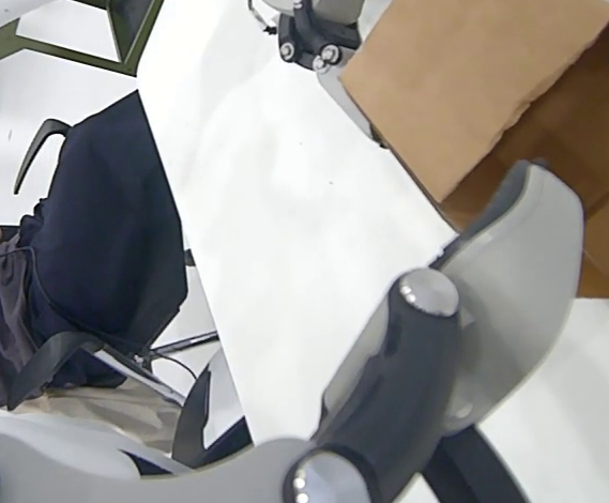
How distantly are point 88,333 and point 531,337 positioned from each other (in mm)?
814

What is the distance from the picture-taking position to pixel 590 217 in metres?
0.232

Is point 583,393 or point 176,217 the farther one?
point 176,217

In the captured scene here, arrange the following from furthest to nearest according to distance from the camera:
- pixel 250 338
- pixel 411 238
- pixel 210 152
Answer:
pixel 210 152, pixel 250 338, pixel 411 238

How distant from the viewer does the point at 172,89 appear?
0.552m

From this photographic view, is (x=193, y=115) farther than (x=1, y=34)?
No

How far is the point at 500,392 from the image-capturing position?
0.090 meters

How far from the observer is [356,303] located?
0.349 metres

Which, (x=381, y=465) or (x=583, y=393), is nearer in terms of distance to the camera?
(x=381, y=465)

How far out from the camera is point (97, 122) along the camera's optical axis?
2.248 feet

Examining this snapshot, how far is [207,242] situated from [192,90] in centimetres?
16.7

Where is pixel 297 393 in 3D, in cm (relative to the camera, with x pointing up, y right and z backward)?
(-9.6, -0.8, -38.9)

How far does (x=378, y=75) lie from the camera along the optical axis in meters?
0.221

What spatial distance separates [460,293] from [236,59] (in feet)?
1.358

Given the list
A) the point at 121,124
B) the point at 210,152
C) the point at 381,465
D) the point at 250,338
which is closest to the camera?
the point at 381,465

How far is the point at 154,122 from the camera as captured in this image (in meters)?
0.588

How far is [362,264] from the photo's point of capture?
13.65 inches

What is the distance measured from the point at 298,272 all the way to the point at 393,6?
0.711 ft

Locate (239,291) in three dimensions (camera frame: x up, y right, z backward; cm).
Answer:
(-3.2, -5.6, -44.4)

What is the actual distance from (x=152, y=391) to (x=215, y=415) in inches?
7.21

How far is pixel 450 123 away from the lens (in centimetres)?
19.9

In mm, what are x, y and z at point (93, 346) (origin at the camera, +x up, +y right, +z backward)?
(-153, -330, -795)

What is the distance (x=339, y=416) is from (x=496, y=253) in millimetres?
40
